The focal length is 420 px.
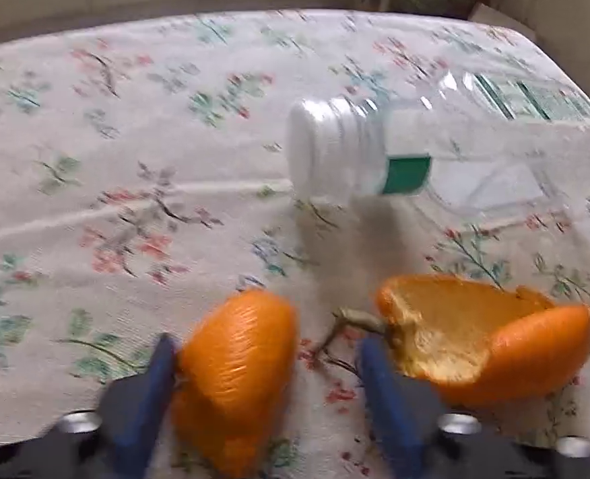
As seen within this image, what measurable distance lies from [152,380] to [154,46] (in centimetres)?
21.2

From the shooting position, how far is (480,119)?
14.1cm

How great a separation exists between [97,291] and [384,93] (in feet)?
0.617

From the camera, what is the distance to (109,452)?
67mm

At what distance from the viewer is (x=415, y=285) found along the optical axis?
13.5 centimetres

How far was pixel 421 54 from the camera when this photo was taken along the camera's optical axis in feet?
0.882

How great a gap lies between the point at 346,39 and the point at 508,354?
23.3 centimetres

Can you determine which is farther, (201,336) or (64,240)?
(64,240)

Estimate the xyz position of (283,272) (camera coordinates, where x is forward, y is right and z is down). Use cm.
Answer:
(15.4, -0.4, 1.2)

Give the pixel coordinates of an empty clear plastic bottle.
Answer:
[437,157]

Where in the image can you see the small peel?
(242,373)

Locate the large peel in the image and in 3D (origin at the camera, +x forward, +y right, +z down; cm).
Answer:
[491,339], at (11.3, 5.9, 3.0)

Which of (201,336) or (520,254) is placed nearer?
(201,336)

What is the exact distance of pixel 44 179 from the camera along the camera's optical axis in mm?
159

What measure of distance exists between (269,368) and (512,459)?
67mm

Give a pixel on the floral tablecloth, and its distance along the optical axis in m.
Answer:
(107, 218), 0.154 m

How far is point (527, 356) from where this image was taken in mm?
110

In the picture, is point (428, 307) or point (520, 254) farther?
point (520, 254)

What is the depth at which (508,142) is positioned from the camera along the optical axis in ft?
0.475

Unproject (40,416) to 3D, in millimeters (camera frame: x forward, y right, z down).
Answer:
(107, -81, 58)

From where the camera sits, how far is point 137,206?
160 millimetres
